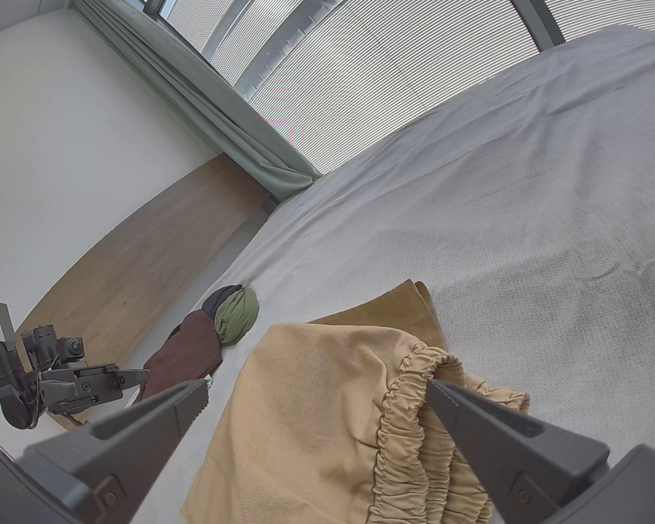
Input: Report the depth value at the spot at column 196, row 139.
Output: 1166 mm.
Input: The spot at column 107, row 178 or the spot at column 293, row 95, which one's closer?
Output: The spot at column 107, row 178.
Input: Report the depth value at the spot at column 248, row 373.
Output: 222 mm.
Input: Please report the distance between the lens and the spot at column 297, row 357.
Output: 203 mm.
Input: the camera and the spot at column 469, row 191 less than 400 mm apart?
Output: Yes.
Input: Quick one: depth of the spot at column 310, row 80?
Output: 947 mm.
